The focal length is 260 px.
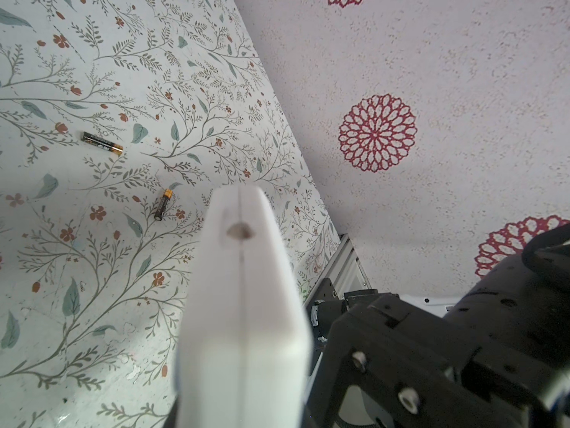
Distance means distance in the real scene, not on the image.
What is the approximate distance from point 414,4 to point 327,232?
1.573 feet

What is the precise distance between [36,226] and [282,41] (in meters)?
0.70

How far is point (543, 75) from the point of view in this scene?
1.776 ft

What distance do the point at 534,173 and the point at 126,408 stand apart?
76.2cm

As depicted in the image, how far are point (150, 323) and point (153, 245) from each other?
82mm

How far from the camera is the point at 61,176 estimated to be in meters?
0.23

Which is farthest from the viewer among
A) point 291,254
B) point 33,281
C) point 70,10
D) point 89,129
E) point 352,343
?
point 291,254

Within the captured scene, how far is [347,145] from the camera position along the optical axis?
2.336ft

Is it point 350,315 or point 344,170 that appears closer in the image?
point 350,315

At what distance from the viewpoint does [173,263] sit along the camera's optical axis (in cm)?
30.2

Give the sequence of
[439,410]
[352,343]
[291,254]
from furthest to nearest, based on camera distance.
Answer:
1. [291,254]
2. [352,343]
3. [439,410]

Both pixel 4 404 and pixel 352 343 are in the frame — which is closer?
pixel 352 343

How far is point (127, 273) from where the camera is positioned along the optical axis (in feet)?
0.83

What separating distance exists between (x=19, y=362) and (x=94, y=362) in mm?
56

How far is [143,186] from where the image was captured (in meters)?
0.30

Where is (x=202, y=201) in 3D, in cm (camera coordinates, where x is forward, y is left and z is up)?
(37.1, 12.6, 1.7)

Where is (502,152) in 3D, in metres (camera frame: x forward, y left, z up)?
(0.598, -0.423, 0.114)

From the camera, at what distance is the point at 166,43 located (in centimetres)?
40.5

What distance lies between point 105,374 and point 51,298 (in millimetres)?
83

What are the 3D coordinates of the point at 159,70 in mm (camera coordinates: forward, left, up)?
(376, 198, 211)

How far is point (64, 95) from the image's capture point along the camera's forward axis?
250 millimetres

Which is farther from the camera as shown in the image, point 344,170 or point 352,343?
point 344,170

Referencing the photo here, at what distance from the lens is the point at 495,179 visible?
61.6 cm
